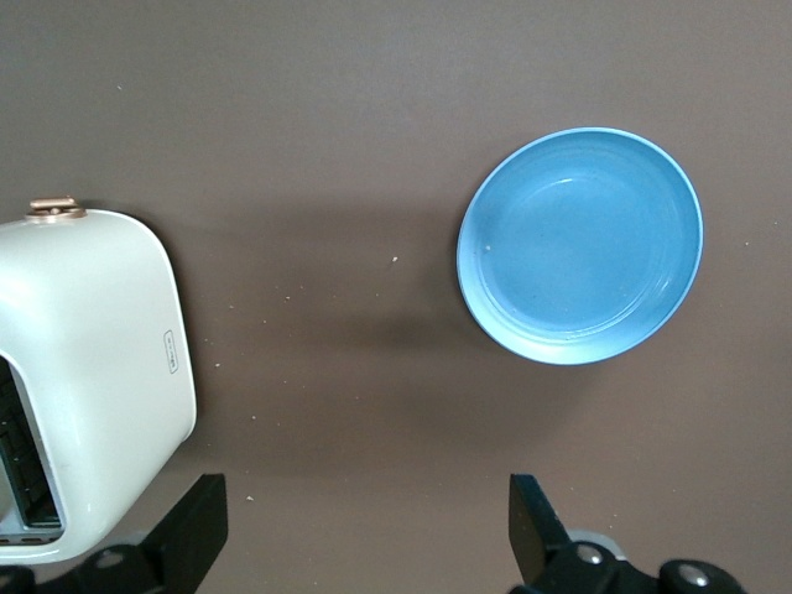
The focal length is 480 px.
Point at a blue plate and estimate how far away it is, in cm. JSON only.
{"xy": [582, 235], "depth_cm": 40.5}
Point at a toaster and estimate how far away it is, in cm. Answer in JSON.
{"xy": [97, 392], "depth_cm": 31.1}
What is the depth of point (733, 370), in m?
0.452
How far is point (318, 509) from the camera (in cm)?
51.3
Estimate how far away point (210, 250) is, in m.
0.421
